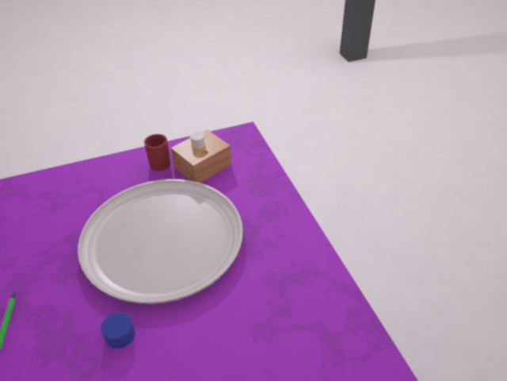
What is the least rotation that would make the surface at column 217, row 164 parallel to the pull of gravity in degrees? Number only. 0
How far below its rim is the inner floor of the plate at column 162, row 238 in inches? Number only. 0.6
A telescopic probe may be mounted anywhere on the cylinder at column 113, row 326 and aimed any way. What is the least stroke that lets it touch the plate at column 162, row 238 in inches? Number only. 1.0
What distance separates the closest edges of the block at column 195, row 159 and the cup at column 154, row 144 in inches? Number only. 0.3
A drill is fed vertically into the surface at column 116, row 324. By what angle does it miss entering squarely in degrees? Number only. 0
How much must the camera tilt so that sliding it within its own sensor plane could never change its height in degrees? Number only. 47
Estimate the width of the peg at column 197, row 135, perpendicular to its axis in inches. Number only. 1.1
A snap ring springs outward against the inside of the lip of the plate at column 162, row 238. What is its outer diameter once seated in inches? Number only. 10.6
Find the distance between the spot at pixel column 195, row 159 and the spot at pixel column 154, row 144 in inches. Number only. 4.3
